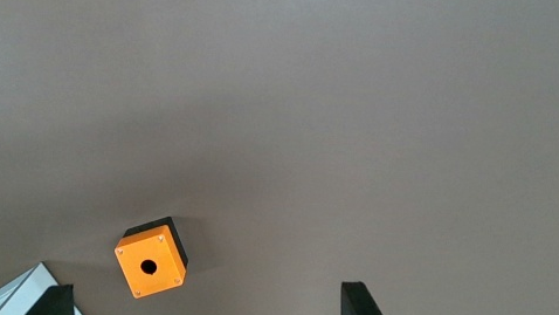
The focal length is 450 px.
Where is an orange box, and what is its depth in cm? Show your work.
Location: (150, 252)
Endpoints: (141, 225), (162, 291)
Span in the image = √((162 − 141)² + (291 − 225)²) = 69 px
Actual span ≈ 9.5 cm
Distance from the camera = focal length × actual span / span in the image = 450 × 9.5 / 69 = 62.0 cm
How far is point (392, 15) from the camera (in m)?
0.59
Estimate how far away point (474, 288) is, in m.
0.66
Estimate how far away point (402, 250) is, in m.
0.65
